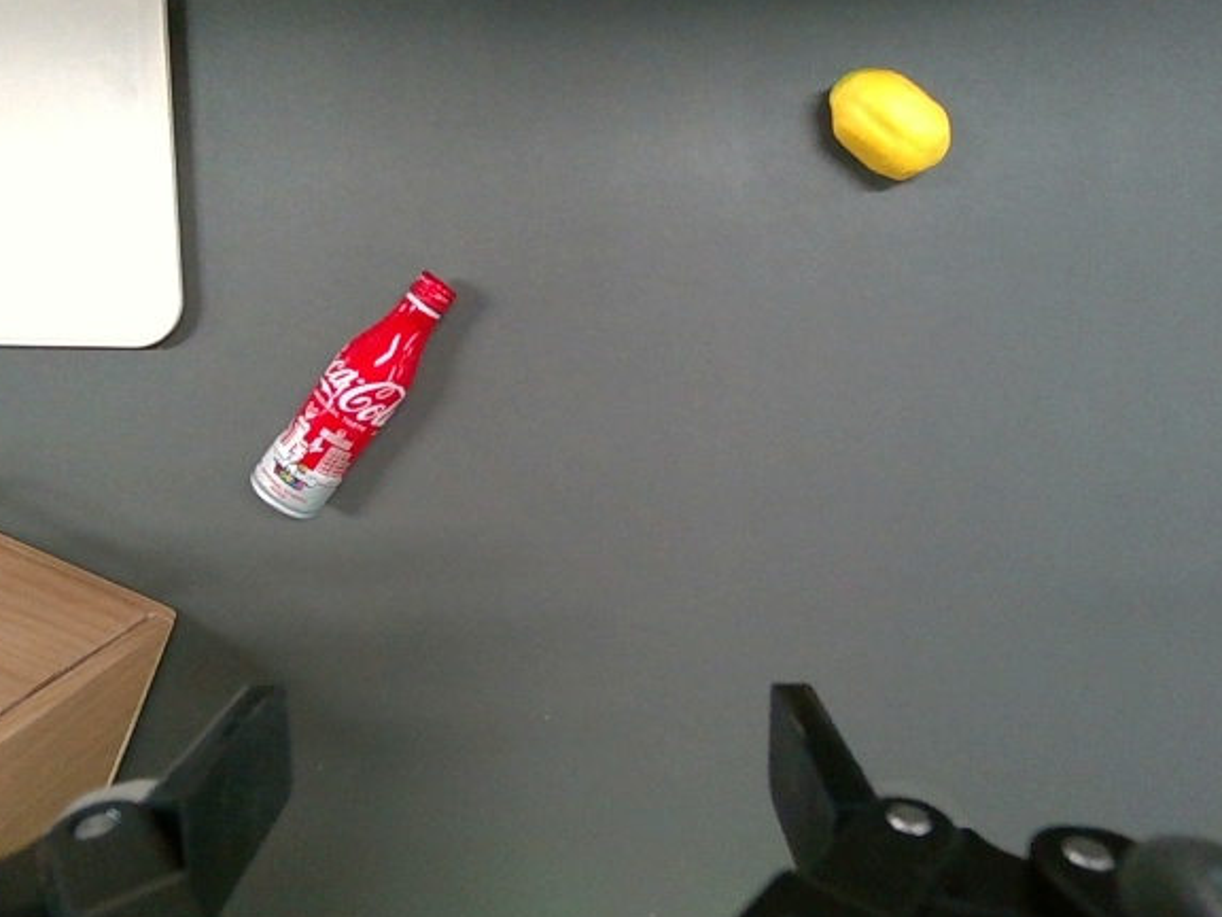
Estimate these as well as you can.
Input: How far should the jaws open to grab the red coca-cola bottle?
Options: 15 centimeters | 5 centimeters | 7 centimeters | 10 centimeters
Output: 5 centimeters
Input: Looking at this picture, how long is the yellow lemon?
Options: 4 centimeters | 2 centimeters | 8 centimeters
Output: 8 centimeters
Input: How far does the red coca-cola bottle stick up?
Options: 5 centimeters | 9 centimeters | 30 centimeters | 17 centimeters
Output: 5 centimeters
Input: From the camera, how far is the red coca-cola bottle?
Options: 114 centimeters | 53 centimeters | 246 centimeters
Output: 53 centimeters
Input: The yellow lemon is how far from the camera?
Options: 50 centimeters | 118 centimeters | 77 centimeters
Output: 50 centimeters
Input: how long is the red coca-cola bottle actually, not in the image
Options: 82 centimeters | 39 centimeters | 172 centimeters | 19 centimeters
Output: 19 centimeters
